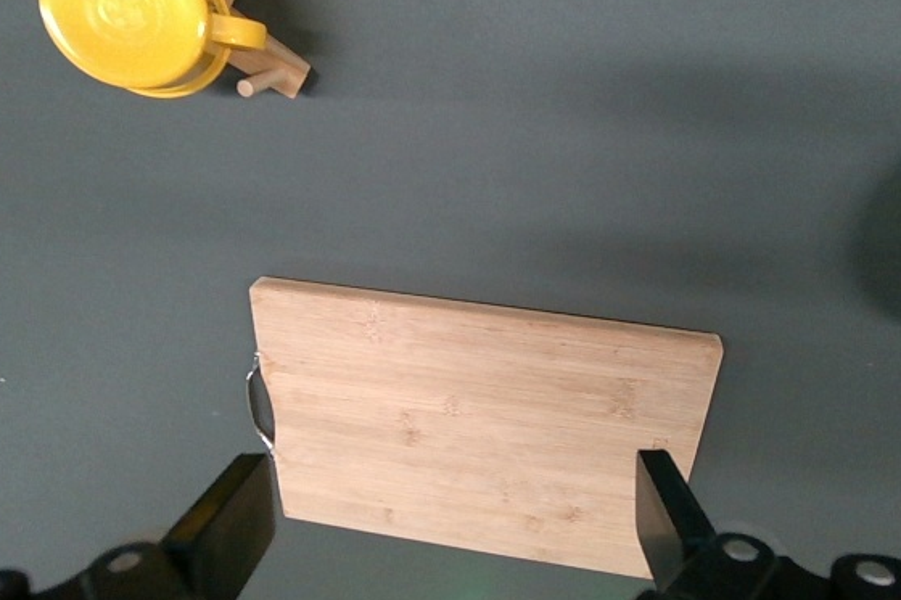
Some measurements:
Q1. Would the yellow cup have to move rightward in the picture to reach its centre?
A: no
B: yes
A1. B

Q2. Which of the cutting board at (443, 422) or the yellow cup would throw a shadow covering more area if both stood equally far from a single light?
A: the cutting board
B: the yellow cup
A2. A

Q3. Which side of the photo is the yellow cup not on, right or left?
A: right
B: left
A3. A

